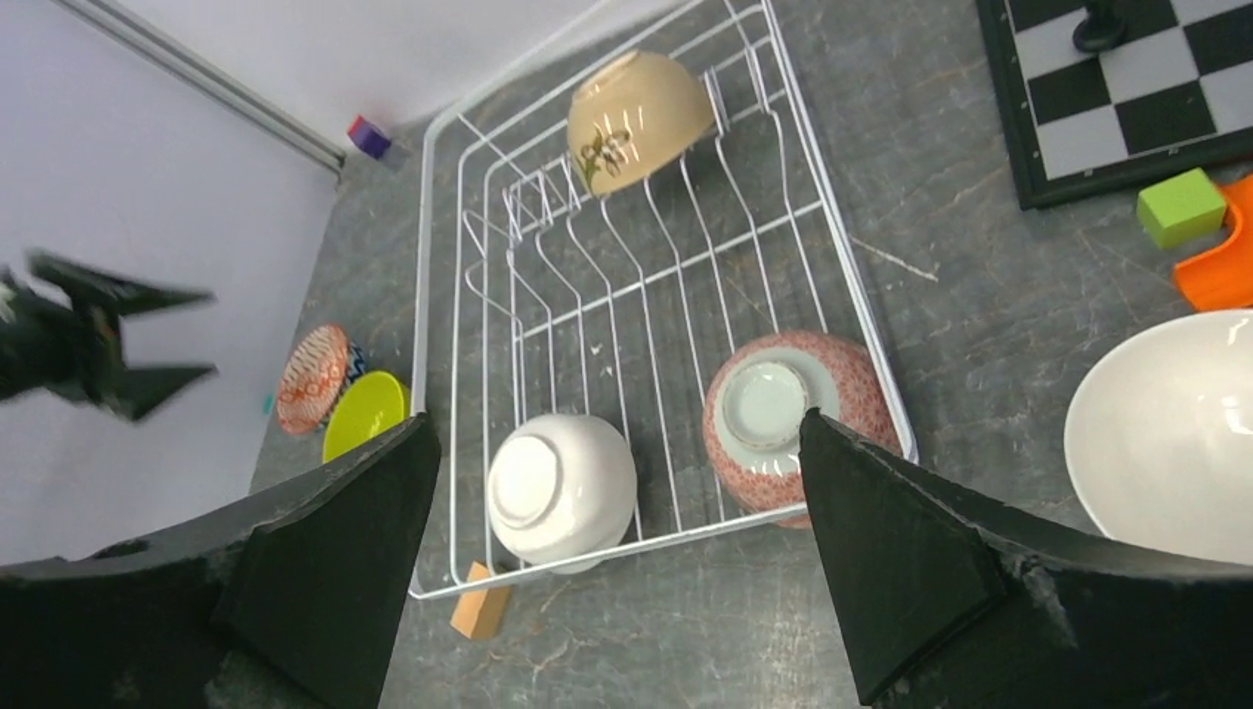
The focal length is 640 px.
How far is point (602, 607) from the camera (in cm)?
43.9
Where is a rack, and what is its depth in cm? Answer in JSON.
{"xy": [593, 299], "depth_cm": 54.3}
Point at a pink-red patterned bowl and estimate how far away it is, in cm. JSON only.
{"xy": [798, 370], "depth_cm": 33.5}
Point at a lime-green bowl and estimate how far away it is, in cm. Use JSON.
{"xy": [371, 409], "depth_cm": 62.0}
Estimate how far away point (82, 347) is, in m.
0.472
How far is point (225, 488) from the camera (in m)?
0.796
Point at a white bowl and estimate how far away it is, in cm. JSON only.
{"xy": [563, 464], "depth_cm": 40.2}
